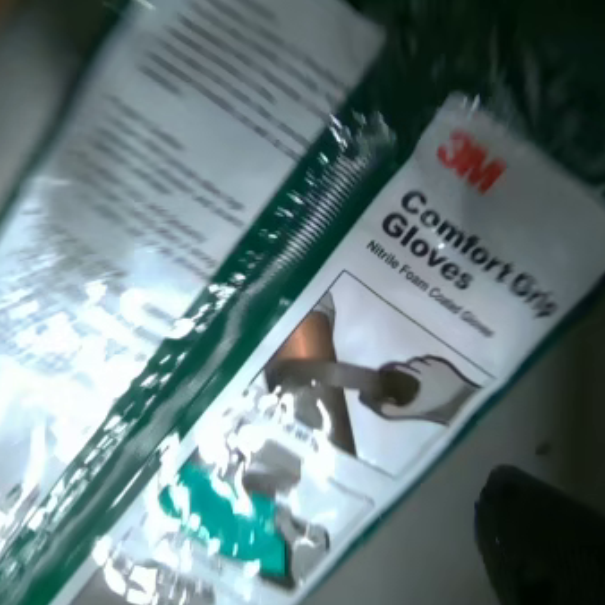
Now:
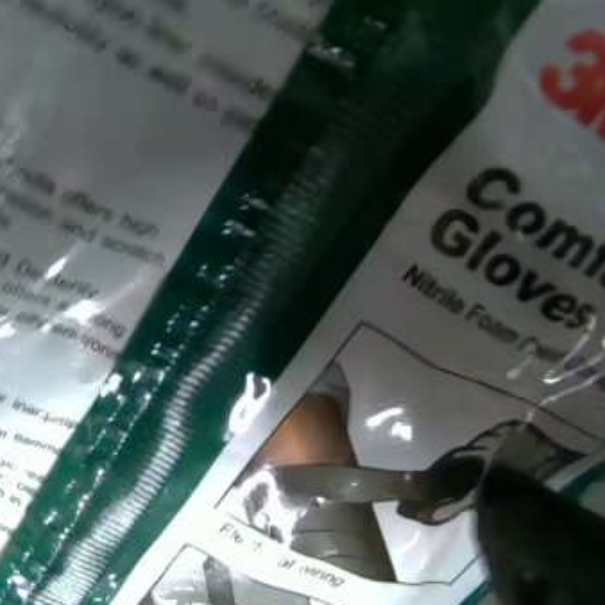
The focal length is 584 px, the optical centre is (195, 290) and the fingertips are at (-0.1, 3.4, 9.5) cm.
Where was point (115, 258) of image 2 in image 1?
[218, 220]
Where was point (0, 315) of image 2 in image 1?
[152, 246]
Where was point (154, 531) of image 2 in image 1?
[210, 397]
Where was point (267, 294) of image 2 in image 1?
[296, 249]
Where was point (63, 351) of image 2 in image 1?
[180, 273]
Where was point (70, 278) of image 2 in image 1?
[194, 228]
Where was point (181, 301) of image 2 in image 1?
[249, 248]
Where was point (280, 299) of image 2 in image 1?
[302, 253]
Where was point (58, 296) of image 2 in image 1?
[185, 238]
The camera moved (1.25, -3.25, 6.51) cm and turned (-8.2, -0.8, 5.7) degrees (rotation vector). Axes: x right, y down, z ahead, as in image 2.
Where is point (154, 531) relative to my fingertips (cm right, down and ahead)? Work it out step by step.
Same point in image 1: (210, 397)
Lens distortion: small
Without the rotation = (210, 397) rotated by (8.2, 0.8, -5.7) degrees = (224, 310)
Parallax in y = 310 - 531 = -221 px
Pixels from centre = 310 - 290 = 20 px
Depth = (focal length * move down - pixels from centre * move ahead) / parallax = (584 * (-3.25) - 20 * 6.51) / (-221) = (-1898 - 130.2) / (-221) = -2028.2 / (-221) = 9.2 cm
Right of the camera = (x - centre x) * depth / focal length = (154 - 195) * 9.2 / 584 = -0.6 cm
Down from the camera = (y - centre y) * depth / focal length = (531 - 290) * 9.2 / 584 = 3.8 cm
From the fingertips = (right, down, depth) - fingertips = (-0.6, 3.8, 9.2) - (-0.1, 3.4, 9.5) = (-0.5, 0.4, -0.3) cm
Is that point where the fingertips would close? yes
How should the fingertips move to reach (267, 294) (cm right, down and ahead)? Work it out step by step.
Same point in image 1: (296, 249)
Lens distortion: small
Without the rotation = (296, 249) rotated by (8.2, 0.8, -5.7) degrees = (298, 153)
Parallax in y = 153 - 294 = -141 px
Pixels from centre = 153 - 290 = -137 px
Depth = (focal length * move down - pixels from centre * move ahead) / parallax = (584 * (-3.25) - (-137) * 6.51) / (-141) = (-1898 - (-891.87)) / (-141) = -1006.13 / (-141) = 7.1 cm
Right of the camera = (x - centre x) * depth / focal length = (267 - 195) * 7.1 / 584 = 0.9 cm
Down from the camera = (y - centre y) * depth / focal length = (294 - 290) * 7.1 / 584 = 0.0 cm
From the fingertips = (right, down, depth) - fingertips = (0.9, 0.0, 7.1) - (-0.1, 3.4, 9.5) = (1.0, -3.4, -2.4) cm
Is that point where the fingertips would close? no
